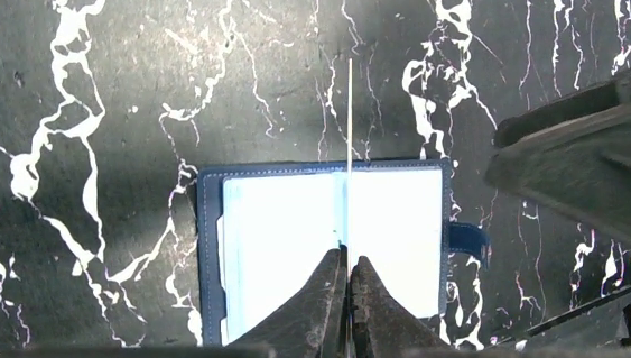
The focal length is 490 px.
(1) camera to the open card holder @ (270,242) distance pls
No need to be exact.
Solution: 27 cm
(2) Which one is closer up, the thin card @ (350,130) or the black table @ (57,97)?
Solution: the black table
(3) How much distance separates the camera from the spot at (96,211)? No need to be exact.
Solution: 25 cm
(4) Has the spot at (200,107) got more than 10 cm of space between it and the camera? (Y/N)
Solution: Y
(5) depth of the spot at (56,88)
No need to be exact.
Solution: 23 cm
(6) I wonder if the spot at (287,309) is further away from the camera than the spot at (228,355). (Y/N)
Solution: Y
